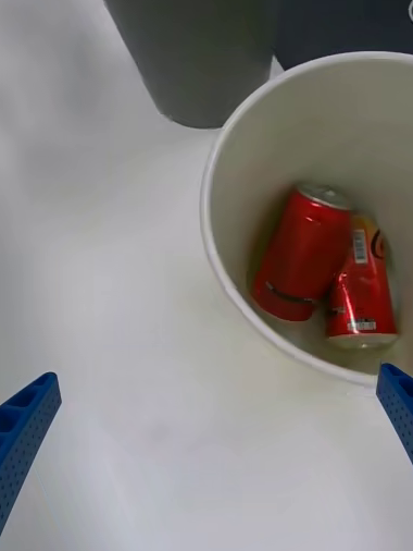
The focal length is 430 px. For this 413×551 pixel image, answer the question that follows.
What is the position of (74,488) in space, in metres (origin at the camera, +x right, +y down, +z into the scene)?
(-0.128, 0.206, 0.425)

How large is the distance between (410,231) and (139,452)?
1.093 ft

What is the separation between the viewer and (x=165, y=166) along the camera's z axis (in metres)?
0.522

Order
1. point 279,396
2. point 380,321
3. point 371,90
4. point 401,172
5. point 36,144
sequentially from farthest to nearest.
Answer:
point 36,144, point 279,396, point 380,321, point 401,172, point 371,90

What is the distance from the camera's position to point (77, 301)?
19.03 inches

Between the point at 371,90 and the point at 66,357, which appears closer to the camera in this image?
the point at 371,90

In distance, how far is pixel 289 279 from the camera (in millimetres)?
373

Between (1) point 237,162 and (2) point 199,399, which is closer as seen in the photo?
(1) point 237,162

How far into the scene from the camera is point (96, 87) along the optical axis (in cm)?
57.1

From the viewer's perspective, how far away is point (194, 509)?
409 mm

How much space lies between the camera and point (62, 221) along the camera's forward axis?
51.6 centimetres

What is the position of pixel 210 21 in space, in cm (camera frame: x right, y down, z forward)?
(0.3, -21.1, 34.4)

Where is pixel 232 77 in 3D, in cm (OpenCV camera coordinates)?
(2.7, -20.5, 43.3)

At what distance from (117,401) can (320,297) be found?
23.0 cm

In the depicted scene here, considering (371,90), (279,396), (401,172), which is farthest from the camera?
(279,396)

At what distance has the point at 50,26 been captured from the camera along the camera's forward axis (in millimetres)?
613

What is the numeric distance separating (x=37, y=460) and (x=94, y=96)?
444 millimetres

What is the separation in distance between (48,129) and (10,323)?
0.849ft

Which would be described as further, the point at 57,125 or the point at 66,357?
the point at 57,125

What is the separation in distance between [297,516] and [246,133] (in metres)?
0.344

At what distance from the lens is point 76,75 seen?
1.905ft

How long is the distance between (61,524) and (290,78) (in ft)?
1.425

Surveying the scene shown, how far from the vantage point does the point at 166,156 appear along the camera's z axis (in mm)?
526
